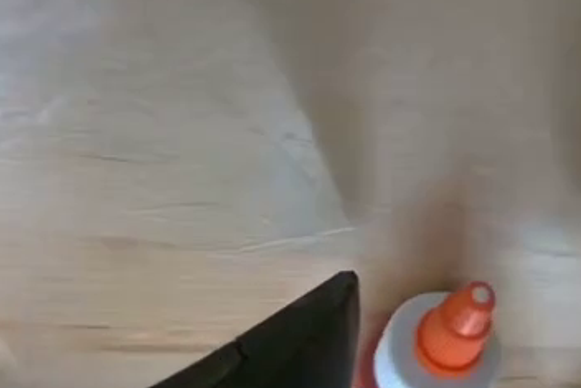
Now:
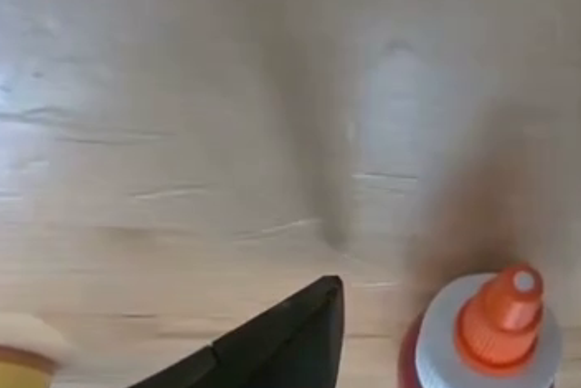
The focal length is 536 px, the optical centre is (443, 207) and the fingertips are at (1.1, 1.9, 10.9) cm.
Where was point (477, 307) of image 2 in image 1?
[438, 316]
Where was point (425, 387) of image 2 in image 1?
out of view
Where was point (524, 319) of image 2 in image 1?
[477, 327]
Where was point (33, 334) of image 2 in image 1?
out of view
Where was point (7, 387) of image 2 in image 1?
out of view
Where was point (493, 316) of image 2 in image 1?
[452, 323]
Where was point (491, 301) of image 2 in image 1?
[450, 310]
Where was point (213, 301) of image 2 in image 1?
[175, 313]
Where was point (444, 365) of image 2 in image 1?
[404, 367]
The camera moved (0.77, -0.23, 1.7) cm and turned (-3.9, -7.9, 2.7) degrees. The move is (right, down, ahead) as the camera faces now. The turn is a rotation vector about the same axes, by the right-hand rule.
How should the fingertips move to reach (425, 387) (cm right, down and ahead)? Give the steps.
Same point in image 1: out of view, so can't triangulate
Depth: about 10.2 cm
Right of the camera = (x - centre x) * depth / focal length = (425 - 443) * 10.2 / 536 = -0.3 cm
Down from the camera = (y - centre y) * depth / focal length = (387 - 207) * 10.2 / 536 = 3.4 cm
Offset = (right, down, depth) - fingertips = (-0.3, 3.4, 10.2) - (1.1, 1.9, 10.9) = (-1.4, 1.5, -0.7) cm
Would the fingertips close on that exact spot? maybe
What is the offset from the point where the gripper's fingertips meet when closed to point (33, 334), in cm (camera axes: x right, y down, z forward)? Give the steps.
Same point in image 1: out of view, so can't triangulate
Depth: about 14.4 cm
Right of the camera: about -11.2 cm
Down from the camera: about 3.4 cm
Offset = (right, down, depth) - fingertips = (-11.2, 3.4, 14.4) - (1.1, 1.9, 10.9) = (-12.3, 1.5, 3.5) cm
Would the fingertips close on that exact spot? no
